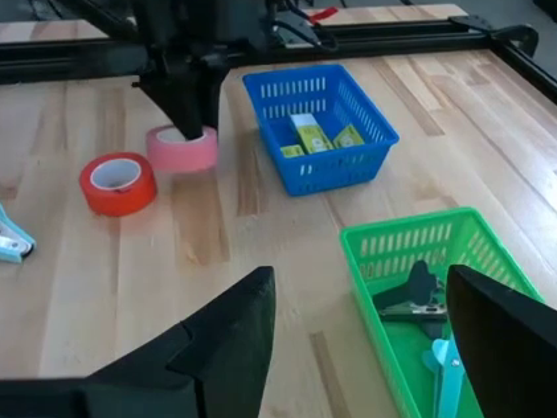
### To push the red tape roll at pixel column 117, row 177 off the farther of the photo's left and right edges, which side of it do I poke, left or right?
Left.

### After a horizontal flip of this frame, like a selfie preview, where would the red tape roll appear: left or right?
Right.

